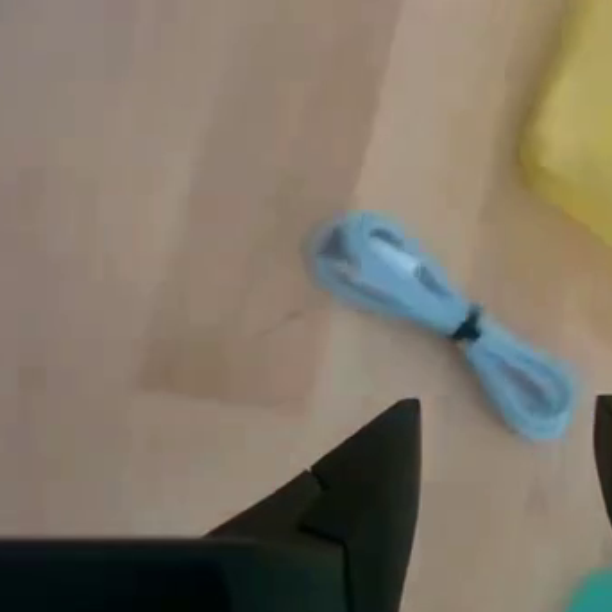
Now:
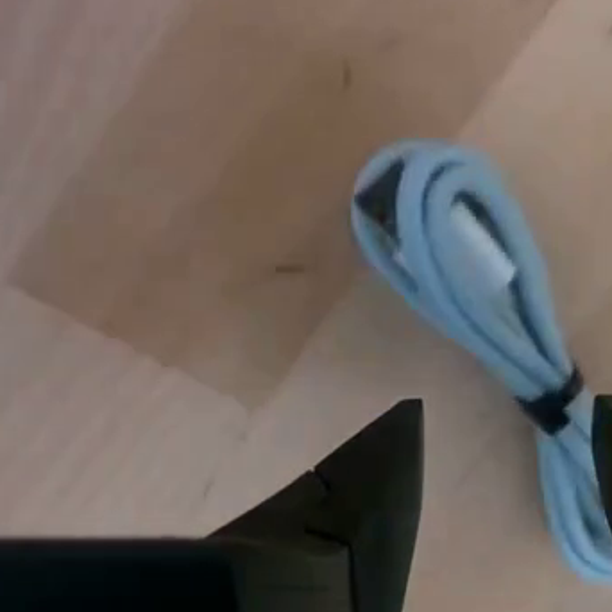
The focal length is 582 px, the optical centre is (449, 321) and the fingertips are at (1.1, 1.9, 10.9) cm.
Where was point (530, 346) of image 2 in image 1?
[440, 301]
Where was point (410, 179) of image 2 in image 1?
[344, 231]
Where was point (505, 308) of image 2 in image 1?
[418, 284]
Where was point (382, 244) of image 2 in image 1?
[340, 276]
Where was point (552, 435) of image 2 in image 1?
[474, 345]
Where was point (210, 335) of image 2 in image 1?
[261, 373]
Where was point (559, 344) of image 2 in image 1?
[456, 294]
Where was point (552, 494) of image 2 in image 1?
[487, 380]
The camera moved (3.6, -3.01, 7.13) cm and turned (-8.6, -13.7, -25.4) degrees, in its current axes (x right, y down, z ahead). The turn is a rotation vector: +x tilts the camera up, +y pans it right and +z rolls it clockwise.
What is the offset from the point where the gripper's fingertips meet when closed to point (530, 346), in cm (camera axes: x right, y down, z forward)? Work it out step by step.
Same point in image 1: (440, 301)
Lens distortion: small
Without the rotation = (440, 301) rotated by (8.6, 13.7, 25.4) degrees = (608, 243)
Disparity in y = 243 − 346 = -103 px
Pixels from centre = 243 − 321 = -78 px
Depth = (focal length × move down − pixels from centre × move ahead) ÷ disparity = (582 × (-3.01) − (-78) × 7.13) ÷ (-103) = (-1751.82 − (-556.14)) ÷ (-103) = -1195.68 ÷ (-103) = 11.6 cm
Right of the camera = (x − centre x) × depth ÷ focal length = (530 − 449) × 11.6 ÷ 582 = 1.6 cm
Down from the camera = (y − centre y) × depth ÷ focal length = (346 − 321) × 11.6 ÷ 582 = 0.5 cm
From the fingertips = (right, down, depth) − fingertips = (1.6, 0.5, 11.6) − (1.1, 1.9, 10.9) = (0.5, -1.4, 0.7) cm
Would the fingertips close on that exact spot? maybe
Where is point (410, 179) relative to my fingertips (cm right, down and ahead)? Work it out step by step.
Same point in image 1: (344, 231)
Lens distortion: small
Without the rotation = (344, 231) rotated by (8.6, 13.7, 25.4) degrees = (549, 135)
Disparity in x = 549 − 410 = 139 px
Pixels from centre = 549 − 449 = 100 px
Depth = (focal length × move right − pixels from centre × move ahead) ÷ disparity = (582 × 3.6 − 100 × 7.13) ÷ 139 = (2095.2 − 713) ÷ 139 = 1382.2 ÷ 139 = 9.9 cm
Right of the camera = (x − centre x) × depth ÷ focal length = (410 − 449) × 9.9 ÷ 582 = -0.7 cm
Down from the camera = (y − centre y) × depth ÷ focal length = (179 − 321) × 9.9 ÷ 582 = -2.4 cm
From the fingertips = (right, down, depth) − fingertips = (-0.7, -2.4, 9.9) − (1.1, 1.9, 10.9) = (-1.8, -4.3, -1.0) cm
Would the fingertips close on that exact spot? no
